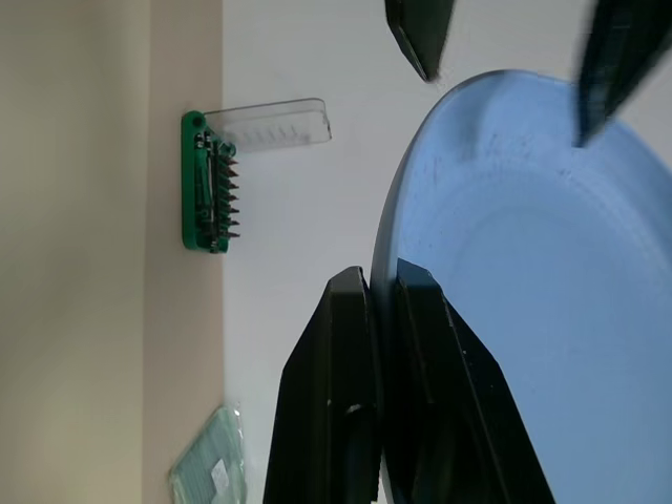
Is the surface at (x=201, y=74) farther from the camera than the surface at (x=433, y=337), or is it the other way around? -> the surface at (x=201, y=74)
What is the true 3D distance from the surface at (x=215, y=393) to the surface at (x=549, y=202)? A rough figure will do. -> about 18 inches
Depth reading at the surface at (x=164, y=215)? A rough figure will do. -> about 16 inches
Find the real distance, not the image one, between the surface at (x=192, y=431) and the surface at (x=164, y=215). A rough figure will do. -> about 9 inches
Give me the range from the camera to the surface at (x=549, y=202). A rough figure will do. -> about 6 inches
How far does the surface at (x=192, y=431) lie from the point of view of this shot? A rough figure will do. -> about 17 inches
